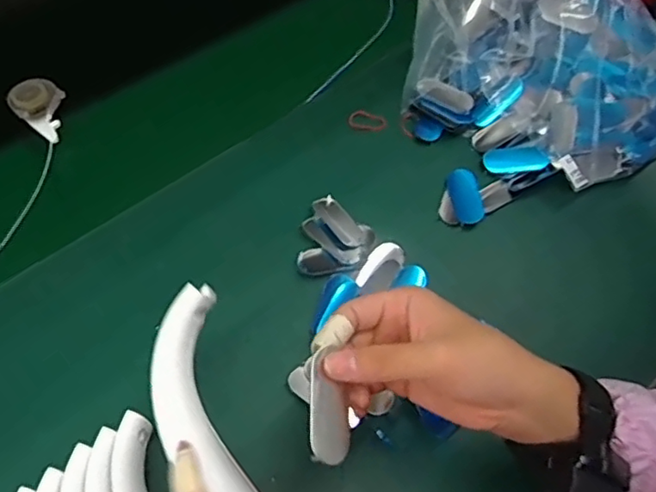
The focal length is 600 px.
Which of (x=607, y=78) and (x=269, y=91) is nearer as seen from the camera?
(x=607, y=78)

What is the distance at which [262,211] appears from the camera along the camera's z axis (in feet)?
1.909

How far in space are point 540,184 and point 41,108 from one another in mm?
473

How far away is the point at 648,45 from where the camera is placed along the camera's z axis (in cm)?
55.2

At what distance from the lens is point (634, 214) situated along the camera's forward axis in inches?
21.85

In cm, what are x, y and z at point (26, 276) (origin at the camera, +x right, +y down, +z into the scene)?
(-25.2, 2.5, 49.6)

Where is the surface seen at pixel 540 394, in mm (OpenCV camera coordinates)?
(115, 80, 330)

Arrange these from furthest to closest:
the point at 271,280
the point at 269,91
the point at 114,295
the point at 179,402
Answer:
the point at 269,91 > the point at 271,280 > the point at 114,295 > the point at 179,402

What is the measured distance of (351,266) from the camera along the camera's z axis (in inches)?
19.59

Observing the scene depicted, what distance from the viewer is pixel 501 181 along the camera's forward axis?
0.562m

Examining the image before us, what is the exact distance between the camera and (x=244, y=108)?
73.4 centimetres

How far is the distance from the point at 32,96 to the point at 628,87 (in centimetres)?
55.4

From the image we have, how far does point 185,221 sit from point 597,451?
394mm

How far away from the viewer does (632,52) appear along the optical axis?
548 millimetres

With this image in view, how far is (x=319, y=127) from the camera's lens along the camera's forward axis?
22.41 inches

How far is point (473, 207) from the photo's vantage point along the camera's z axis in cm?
52.8

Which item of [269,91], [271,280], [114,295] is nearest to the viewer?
[114,295]

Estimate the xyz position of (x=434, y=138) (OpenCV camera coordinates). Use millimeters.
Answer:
(103, -105, 578)

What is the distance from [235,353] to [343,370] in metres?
0.286

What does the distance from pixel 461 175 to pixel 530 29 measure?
0.478 ft

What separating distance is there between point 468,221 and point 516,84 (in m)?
0.147

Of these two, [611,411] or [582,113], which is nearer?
[611,411]
